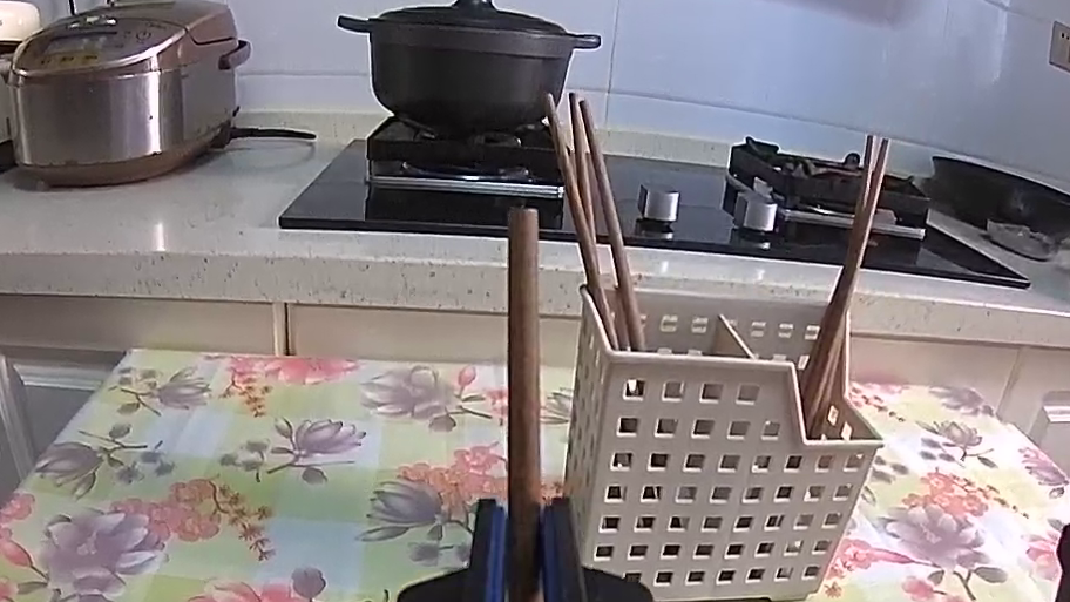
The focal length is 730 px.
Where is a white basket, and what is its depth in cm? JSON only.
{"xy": [701, 486], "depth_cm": 32.6}
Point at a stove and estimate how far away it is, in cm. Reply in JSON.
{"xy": [400, 178], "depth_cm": 73.5}
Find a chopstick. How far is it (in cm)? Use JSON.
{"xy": [609, 210], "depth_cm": 36.3}
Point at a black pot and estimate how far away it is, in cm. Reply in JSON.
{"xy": [466, 68], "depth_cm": 70.3}
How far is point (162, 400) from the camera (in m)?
0.505
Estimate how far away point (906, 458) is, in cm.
52.1
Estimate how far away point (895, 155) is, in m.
1.153
